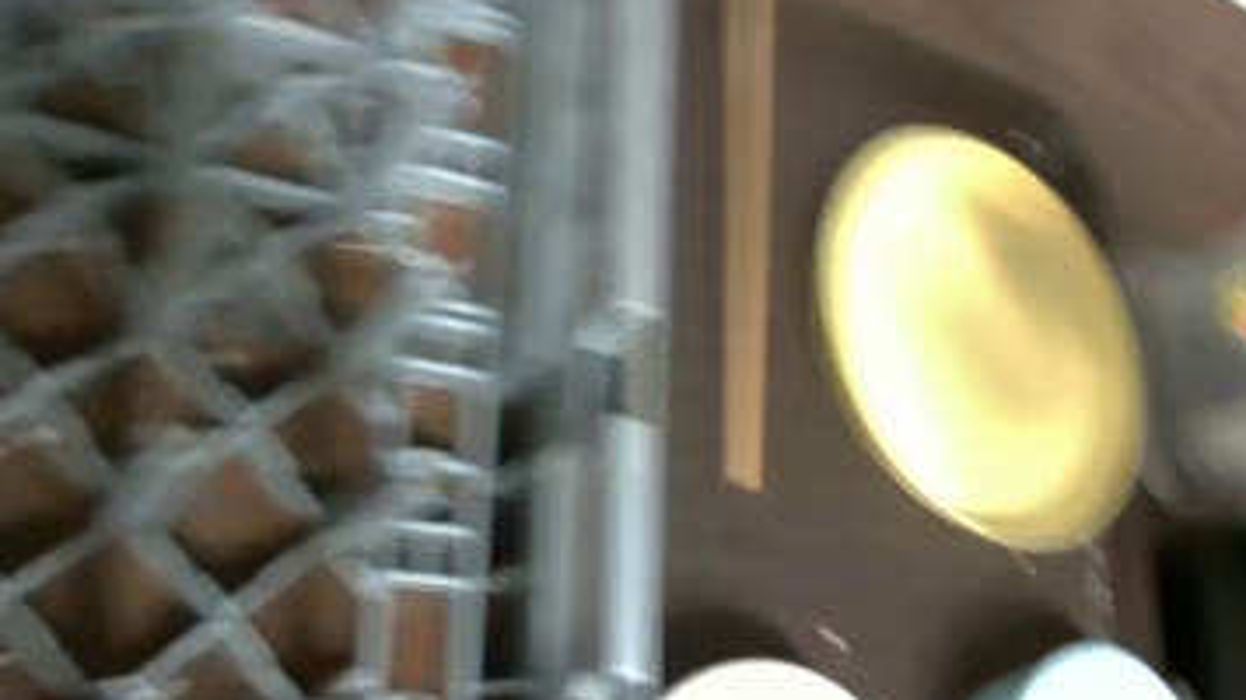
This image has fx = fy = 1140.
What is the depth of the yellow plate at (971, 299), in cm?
49.7
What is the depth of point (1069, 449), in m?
0.518
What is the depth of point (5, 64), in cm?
31.0
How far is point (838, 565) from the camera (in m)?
0.442
